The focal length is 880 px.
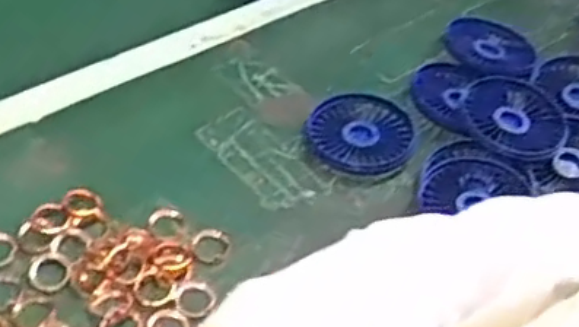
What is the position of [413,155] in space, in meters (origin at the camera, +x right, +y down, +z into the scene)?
(0.100, -0.006, 0.711)

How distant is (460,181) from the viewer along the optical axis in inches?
27.18

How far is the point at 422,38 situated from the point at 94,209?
0.357 m

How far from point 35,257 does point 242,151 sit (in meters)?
0.184

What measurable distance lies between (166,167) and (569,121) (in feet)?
1.112

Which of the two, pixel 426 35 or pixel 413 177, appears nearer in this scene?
pixel 413 177

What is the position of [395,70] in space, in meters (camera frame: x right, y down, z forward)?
(0.095, -0.083, 0.792)

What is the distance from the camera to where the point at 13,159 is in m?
0.654

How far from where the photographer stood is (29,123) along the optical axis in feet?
2.297

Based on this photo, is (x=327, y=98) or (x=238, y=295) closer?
(x=238, y=295)

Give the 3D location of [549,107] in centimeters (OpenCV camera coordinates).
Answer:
(22.0, -4.8, 75.3)

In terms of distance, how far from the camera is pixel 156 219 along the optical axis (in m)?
0.633

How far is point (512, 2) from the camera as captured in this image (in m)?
0.881

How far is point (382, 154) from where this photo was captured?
2.329 feet

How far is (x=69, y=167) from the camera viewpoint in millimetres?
665

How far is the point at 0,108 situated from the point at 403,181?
325mm

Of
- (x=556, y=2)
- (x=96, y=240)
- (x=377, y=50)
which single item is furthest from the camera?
(x=556, y=2)

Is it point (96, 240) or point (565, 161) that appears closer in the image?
point (96, 240)

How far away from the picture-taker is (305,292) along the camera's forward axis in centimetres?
43.4

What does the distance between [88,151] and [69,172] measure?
2.3cm

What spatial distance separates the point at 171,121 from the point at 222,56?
0.089 meters

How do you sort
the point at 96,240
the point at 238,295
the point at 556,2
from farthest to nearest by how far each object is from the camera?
the point at 556,2 > the point at 96,240 > the point at 238,295

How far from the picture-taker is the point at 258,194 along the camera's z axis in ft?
2.214
